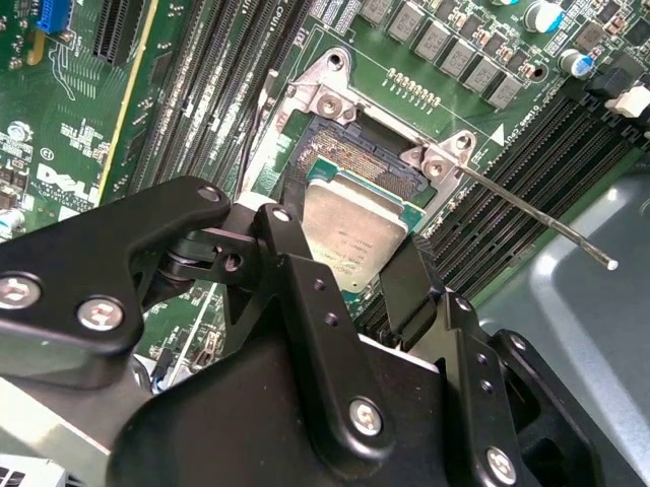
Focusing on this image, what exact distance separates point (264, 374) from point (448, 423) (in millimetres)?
38

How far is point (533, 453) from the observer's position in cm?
9.4

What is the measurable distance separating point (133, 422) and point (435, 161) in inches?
5.00

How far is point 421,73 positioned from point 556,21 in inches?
1.63

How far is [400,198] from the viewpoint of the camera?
0.498ft

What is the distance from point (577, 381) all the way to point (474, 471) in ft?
0.329

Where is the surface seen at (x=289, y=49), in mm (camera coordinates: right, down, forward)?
(-11, -64, 135)

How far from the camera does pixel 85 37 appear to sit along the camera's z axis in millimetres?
135

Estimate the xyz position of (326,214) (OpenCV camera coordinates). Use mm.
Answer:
(1, -9, 146)

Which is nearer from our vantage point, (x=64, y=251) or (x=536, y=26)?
(x=64, y=251)

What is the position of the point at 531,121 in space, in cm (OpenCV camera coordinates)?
(7.6, -4.3, 14.5)

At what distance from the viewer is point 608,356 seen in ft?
0.450

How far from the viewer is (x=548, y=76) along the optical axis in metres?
0.137

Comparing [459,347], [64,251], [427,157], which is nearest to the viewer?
[64,251]

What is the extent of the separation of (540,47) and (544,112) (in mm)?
23

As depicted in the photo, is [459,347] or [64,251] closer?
[64,251]

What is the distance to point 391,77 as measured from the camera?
13.9 centimetres

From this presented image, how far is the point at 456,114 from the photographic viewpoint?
5.71 inches

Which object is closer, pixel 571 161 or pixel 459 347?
pixel 459 347

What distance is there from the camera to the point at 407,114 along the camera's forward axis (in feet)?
0.478

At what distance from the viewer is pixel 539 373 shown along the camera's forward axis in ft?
0.346

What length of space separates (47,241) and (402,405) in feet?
0.238

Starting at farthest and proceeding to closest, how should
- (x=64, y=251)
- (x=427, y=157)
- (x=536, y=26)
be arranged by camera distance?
(x=427, y=157) > (x=536, y=26) > (x=64, y=251)
